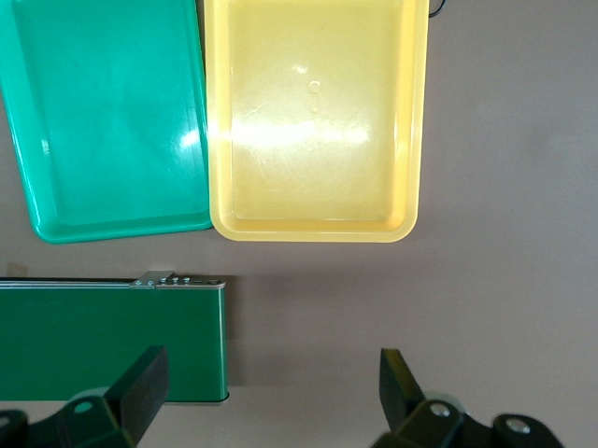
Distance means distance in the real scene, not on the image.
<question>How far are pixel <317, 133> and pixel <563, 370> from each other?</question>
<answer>roughly 49.6 cm</answer>
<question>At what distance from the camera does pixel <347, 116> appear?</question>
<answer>roughly 46.8 cm</answer>
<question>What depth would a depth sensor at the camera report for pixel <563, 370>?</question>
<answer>roughly 52.5 cm</answer>
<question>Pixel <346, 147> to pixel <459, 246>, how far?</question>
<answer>roughly 20.8 cm</answer>
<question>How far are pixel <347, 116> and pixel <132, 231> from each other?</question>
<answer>roughly 31.9 cm</answer>
